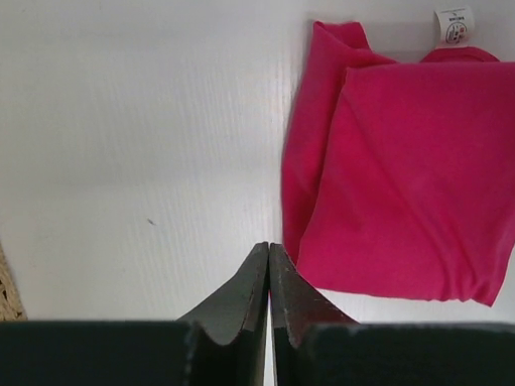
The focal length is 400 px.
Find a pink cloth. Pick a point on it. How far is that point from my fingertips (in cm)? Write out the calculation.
Where the fingertips would meet: at (268, 251), depth ≈ 14.9 cm
Pink cloth: at (418, 168), depth ≈ 25.8 cm
Forward = object depth - fingertip depth = 25.8 - 14.9 = 10.9 cm
Right of the fingertips ≈ 9.7 cm
Down from the fingertips ≈ -4.1 cm
Distance = √(forward² + right² + down²) = √(10.9² + 9.7² + (-4.1)²) = 15.2 cm
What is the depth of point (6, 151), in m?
0.284
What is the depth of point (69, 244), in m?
0.315
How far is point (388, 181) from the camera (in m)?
0.263
